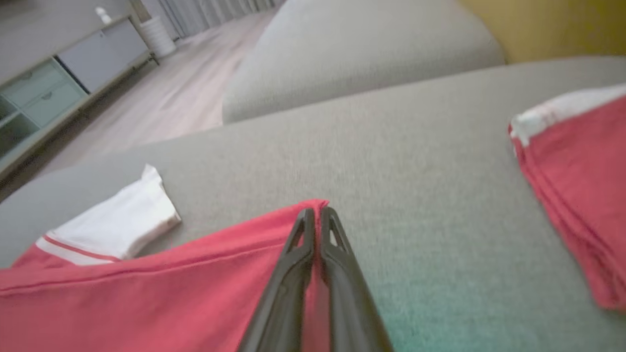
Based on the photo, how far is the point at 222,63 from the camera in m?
1.976

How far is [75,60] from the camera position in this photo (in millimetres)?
1838

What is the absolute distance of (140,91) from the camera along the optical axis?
213.0cm

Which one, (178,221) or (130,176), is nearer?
(178,221)

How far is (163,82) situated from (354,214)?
8.160 ft

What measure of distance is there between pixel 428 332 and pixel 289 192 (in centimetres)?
13.3

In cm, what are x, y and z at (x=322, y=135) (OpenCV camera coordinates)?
(0.9, -4.1, 25.4)

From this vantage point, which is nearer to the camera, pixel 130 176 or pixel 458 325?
pixel 458 325

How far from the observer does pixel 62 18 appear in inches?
81.52

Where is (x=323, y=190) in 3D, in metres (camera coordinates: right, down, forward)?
(0.008, 0.012, 0.193)

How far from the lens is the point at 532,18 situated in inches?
14.44

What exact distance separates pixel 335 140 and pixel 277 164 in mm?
60

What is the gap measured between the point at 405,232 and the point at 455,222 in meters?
0.031

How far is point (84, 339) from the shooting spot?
0.144 meters

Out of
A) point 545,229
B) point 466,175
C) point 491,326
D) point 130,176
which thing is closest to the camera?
point 491,326

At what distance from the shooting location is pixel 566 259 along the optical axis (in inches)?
4.64

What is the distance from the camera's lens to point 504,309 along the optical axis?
110 mm

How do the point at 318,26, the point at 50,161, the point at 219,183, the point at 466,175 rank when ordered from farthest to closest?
1. the point at 50,161
2. the point at 318,26
3. the point at 219,183
4. the point at 466,175

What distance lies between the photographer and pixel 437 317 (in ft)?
0.378

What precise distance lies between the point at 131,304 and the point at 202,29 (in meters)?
4.055

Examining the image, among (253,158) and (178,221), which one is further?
(253,158)

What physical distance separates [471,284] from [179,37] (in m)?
4.297

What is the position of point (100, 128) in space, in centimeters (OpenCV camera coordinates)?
(-155.0, -34.5, 177.4)
